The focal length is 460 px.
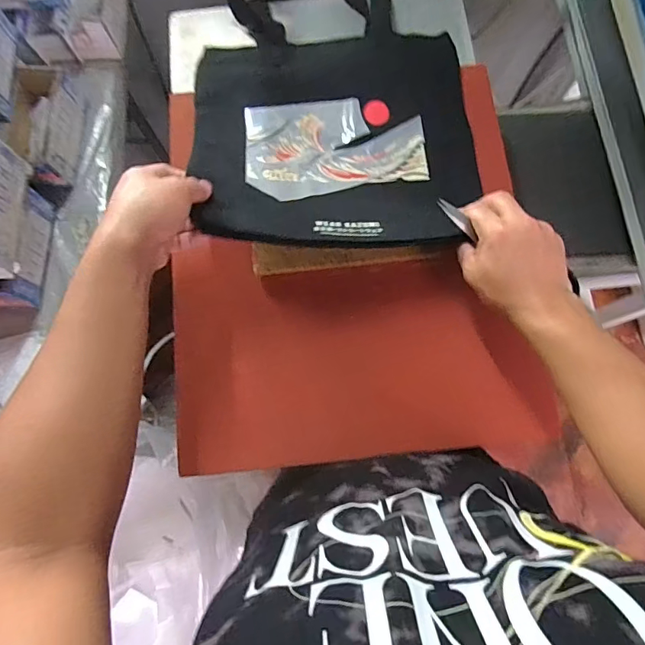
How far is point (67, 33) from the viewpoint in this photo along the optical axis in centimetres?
68.6

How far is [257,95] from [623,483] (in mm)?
548

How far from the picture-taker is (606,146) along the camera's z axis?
22.45 inches

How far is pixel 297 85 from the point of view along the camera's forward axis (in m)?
0.564

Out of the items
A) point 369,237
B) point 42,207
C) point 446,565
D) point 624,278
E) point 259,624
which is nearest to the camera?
point 259,624

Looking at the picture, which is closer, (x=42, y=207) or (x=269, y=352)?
(x=269, y=352)

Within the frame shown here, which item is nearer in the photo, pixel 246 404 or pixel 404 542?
pixel 404 542

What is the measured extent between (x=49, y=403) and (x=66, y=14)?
0.660m

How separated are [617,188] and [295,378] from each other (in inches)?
18.16

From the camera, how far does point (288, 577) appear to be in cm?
26.4

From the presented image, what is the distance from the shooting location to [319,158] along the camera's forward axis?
525 mm

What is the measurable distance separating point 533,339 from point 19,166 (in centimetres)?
64.3

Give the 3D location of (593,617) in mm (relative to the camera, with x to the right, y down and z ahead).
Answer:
(118, 127, 202)

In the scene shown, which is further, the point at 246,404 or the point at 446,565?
the point at 246,404

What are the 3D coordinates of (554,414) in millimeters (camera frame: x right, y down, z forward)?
(242, 95, 477)

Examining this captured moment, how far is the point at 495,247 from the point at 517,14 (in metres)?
0.899

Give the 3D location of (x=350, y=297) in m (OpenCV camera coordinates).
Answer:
(0.034, -0.030, 0.536)

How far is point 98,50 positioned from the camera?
718 mm

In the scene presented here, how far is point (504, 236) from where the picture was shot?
411 millimetres

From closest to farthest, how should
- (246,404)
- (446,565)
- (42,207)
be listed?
(446,565) → (246,404) → (42,207)

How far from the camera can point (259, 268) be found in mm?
515

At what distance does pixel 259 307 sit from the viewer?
20.37 inches

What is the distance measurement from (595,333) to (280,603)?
0.312 m
